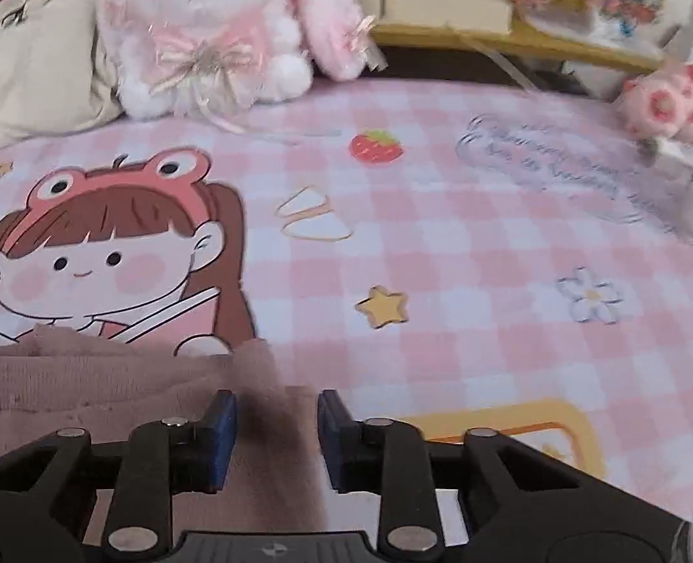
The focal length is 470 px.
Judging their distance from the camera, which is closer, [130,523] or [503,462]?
[130,523]

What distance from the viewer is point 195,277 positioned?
0.819 ft

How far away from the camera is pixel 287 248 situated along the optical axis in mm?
265

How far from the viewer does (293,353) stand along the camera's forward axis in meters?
0.223

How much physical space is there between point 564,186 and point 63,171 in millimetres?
375

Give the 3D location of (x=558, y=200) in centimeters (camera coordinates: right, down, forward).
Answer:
(14.9, -5.6, 30.6)

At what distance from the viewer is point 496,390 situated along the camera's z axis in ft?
0.706

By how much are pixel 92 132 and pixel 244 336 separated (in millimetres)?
249

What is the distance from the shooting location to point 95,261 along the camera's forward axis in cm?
25.5

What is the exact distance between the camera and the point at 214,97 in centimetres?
33.5

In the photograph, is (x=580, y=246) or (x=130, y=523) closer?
(x=130, y=523)

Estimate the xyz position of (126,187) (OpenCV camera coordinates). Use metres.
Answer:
(-0.150, -0.066, 0.298)

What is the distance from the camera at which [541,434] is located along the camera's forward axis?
0.201 meters

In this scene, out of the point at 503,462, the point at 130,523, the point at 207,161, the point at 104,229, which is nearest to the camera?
the point at 130,523

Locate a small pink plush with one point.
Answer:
[670, 107]

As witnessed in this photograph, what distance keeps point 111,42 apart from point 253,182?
0.588 feet

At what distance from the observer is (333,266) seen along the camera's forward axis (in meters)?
0.258

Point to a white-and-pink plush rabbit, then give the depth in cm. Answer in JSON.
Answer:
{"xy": [212, 11], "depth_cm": 28.7}

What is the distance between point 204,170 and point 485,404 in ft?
0.758
